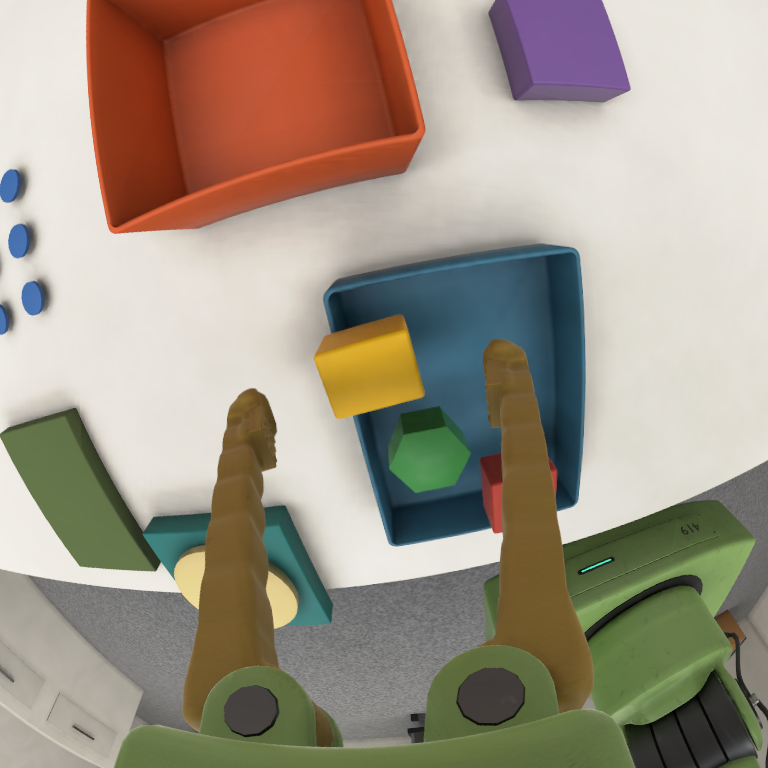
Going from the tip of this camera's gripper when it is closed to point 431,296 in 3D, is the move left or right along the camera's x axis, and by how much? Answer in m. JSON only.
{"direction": "right", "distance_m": 0.033}

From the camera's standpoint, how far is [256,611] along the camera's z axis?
0.07 meters

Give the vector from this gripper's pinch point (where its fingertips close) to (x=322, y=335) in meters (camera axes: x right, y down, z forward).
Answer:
(-0.036, -0.033, 0.071)

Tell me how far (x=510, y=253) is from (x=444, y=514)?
0.614 ft

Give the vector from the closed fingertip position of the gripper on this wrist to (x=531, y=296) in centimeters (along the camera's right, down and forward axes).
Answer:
(9.9, -5.8, 6.0)

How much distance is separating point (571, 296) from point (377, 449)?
0.16 meters

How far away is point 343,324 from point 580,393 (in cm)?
15.1

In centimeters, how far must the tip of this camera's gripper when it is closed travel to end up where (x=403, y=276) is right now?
5.9

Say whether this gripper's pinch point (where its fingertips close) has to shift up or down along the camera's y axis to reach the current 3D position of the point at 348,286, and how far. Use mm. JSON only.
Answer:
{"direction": "up", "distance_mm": 51}

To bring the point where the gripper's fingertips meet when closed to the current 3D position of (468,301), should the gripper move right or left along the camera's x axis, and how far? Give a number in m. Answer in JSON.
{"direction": "right", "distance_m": 0.056}

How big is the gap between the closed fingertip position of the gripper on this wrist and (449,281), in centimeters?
9.6

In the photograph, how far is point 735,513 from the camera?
4.509ft

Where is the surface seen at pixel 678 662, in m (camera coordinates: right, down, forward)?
(0.289, 0.273, 0.230)

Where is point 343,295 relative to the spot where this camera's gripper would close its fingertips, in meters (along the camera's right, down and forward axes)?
(-0.021, -0.056, 0.058)

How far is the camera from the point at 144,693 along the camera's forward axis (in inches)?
82.19

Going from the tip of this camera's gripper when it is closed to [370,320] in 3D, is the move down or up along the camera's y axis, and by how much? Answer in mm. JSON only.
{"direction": "up", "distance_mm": 41}

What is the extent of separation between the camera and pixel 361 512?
29.9 centimetres

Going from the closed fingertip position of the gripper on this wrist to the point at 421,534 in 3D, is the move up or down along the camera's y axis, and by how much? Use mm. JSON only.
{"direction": "down", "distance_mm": 105}

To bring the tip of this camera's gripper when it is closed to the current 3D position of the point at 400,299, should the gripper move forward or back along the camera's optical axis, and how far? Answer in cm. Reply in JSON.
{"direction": "forward", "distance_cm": 6.0}

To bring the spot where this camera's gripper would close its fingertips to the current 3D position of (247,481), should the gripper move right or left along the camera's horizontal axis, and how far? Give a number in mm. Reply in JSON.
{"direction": "left", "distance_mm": 37}
